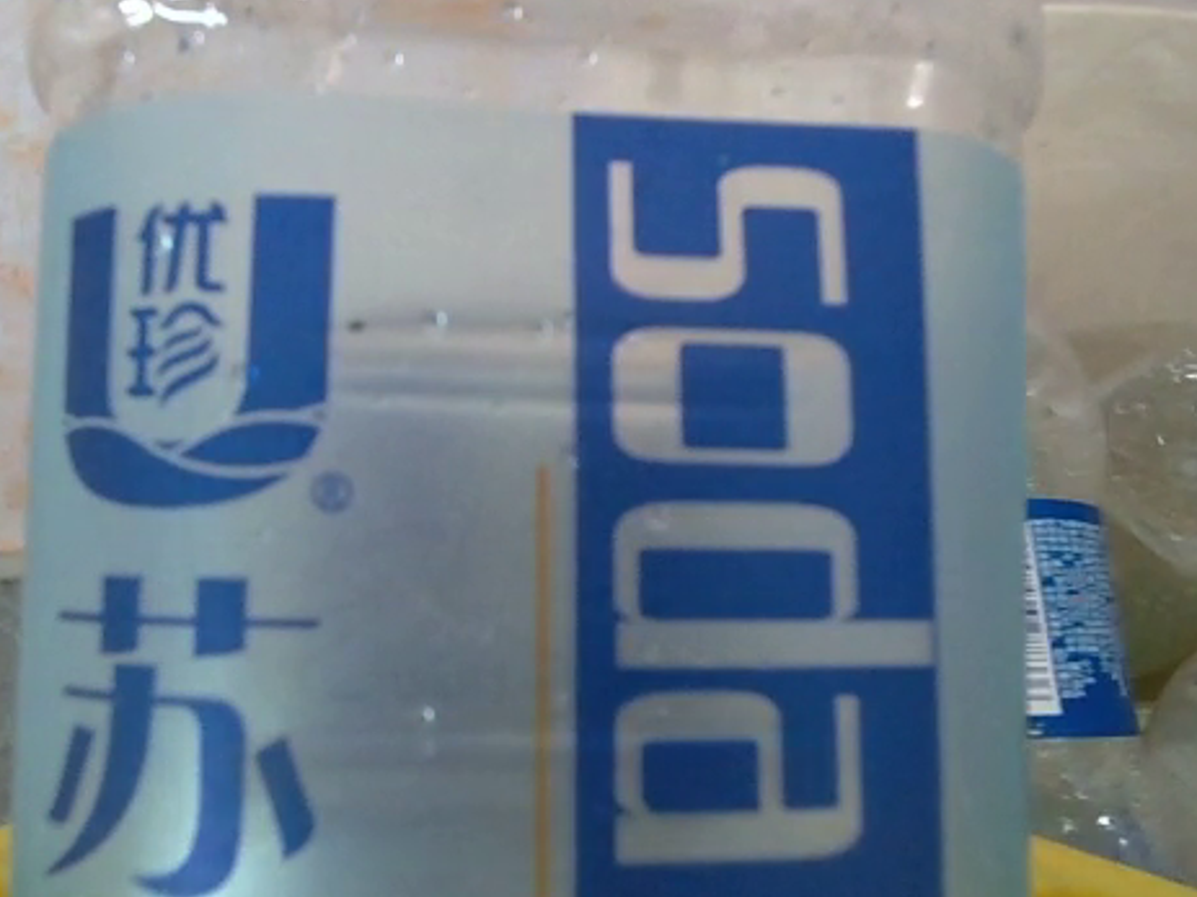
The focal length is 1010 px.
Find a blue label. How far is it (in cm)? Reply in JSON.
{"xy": [758, 748], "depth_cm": 4.6}
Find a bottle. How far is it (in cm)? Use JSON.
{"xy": [523, 549], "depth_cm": 4.8}
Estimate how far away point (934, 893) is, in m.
0.045
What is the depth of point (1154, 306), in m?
0.273
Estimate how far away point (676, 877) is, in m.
0.045
